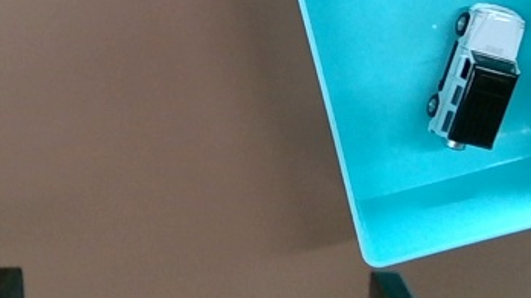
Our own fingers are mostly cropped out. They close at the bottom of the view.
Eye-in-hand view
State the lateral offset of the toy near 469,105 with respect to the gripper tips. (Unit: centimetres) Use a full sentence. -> The horizontal offset in the image from the tool tip to the toy near 469,105 is 21.0 centimetres to the right.
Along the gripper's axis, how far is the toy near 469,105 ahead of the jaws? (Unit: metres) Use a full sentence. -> Looking down the gripper's axis, the fingertips are behind the toy near 469,105 by 0.340 metres.
